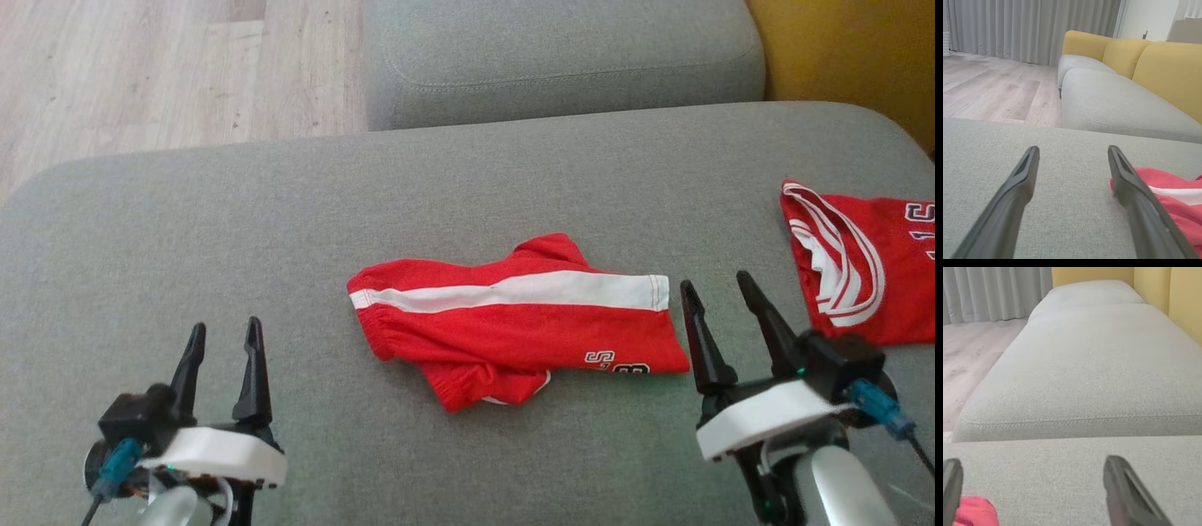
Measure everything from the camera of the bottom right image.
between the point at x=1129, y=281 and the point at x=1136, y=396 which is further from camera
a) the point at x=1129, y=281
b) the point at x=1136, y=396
a)
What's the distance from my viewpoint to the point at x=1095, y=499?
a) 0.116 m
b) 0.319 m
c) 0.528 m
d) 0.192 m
b)
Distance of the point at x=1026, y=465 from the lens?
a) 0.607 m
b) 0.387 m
b)
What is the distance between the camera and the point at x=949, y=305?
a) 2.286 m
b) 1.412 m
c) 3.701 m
c)
